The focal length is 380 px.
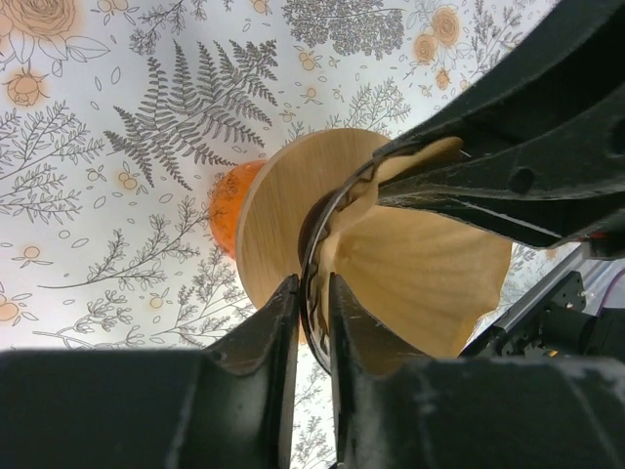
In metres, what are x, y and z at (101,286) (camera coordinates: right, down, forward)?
(-0.160, 0.038, 0.280)

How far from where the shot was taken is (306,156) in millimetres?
189

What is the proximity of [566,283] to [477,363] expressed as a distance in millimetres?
641

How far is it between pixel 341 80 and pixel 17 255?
0.960 ft

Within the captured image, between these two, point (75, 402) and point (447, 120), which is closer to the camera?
point (75, 402)

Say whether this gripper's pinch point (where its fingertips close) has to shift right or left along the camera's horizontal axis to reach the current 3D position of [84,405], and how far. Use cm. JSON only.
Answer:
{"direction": "left", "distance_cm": 1.7}

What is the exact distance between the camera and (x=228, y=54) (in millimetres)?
305

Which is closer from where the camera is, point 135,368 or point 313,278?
point 135,368

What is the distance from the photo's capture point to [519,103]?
121 millimetres

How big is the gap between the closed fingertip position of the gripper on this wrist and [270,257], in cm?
4.4

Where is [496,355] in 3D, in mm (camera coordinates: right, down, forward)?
(237, 159, 505)

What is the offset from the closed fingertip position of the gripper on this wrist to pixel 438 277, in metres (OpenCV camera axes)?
(0.061, 0.001, 0.039)

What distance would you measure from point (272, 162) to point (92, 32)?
0.185 m

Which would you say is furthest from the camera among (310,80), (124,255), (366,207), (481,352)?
(481,352)

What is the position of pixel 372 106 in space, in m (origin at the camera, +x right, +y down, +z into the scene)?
(0.053, -0.128, 0.377)

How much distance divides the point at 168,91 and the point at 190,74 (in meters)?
0.022

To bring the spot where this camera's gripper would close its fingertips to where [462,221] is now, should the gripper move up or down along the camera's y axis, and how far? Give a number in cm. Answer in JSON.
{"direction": "up", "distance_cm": 2.6}

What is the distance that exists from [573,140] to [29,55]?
307mm

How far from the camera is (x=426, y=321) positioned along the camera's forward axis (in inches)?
7.21

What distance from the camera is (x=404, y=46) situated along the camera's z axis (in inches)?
15.24

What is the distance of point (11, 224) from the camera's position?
0.251 metres

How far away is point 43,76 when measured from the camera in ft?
0.820

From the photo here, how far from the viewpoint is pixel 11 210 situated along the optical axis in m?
0.250

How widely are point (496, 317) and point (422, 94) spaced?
0.306 metres

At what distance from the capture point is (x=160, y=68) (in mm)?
283

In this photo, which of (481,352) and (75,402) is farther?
(481,352)

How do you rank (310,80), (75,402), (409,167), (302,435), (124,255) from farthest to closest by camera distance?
(302,435) → (310,80) → (124,255) → (409,167) → (75,402)
